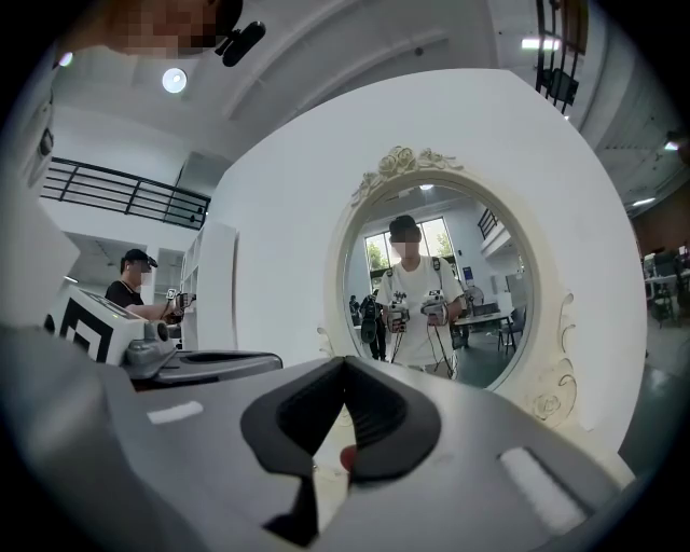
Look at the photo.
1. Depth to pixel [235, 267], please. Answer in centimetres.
104.7 centimetres
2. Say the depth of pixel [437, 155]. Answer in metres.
0.308 metres
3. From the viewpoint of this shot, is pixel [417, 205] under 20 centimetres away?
No
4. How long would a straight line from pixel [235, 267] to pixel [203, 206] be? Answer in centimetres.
310.6 centimetres
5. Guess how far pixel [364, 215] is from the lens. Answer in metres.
0.438 metres
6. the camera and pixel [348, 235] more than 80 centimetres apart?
No
